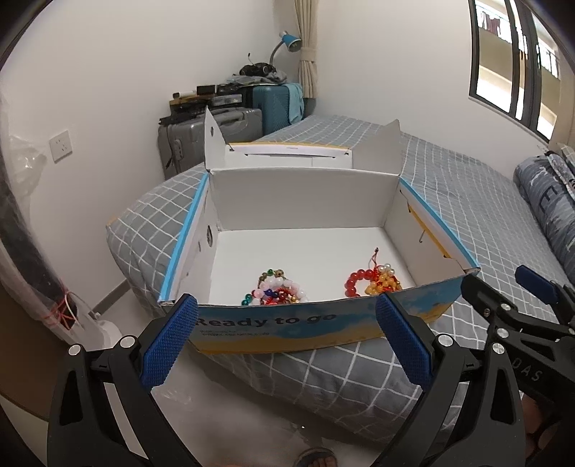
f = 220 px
> Could you estimate how far the spot at pixel (255, 59) is from the camera? (in cm)
101.0
> the depth at the spot at pixel (346, 93)? (in cm)
113.5
> Of the two, the spot at pixel (216, 320) and the spot at pixel (270, 367), which one is farther back?
spot at pixel (270, 367)
